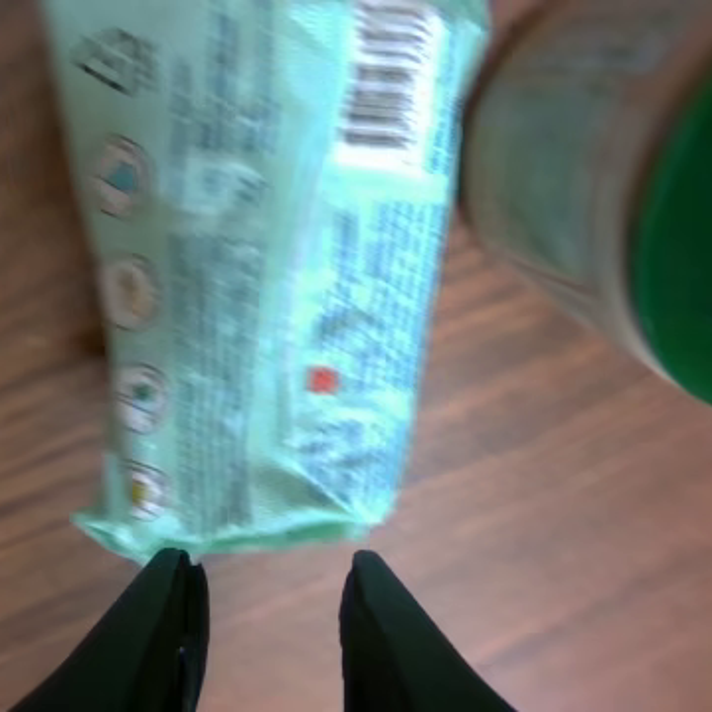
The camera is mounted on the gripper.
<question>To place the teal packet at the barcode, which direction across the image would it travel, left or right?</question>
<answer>Right</answer>
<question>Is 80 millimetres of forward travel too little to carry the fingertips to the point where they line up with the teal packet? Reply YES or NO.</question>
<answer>NO</answer>
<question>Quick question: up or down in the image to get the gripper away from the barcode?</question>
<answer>Down</answer>
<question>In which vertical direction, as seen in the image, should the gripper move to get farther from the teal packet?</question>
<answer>Down</answer>
